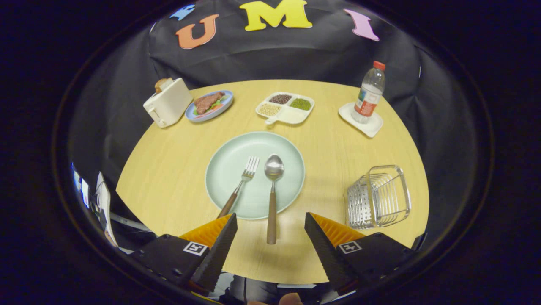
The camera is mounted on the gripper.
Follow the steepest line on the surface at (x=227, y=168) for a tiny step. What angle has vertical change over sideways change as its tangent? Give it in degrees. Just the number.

3

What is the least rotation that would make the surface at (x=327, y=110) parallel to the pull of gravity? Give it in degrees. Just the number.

90

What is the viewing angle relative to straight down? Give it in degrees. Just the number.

35

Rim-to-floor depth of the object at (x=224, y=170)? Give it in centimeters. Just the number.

1.9

